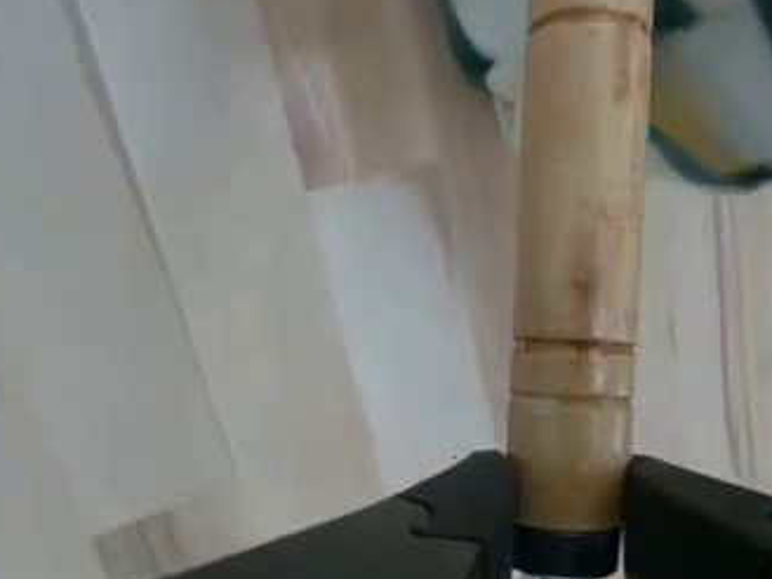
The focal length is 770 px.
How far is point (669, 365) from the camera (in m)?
0.313
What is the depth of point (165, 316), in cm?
21.6
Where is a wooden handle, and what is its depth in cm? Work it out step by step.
Position in the image: (584, 97)
Endpoints: (518, 227), (638, 233)
Size in the image = √((638 - 518)² + (233 - 227)²) = 120 px
Physical size ≈ 1.6 cm
Distance = focal length × physical size / size in the image = 770 × 1.6 / 120 = 10.3 cm
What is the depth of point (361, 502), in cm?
26.0
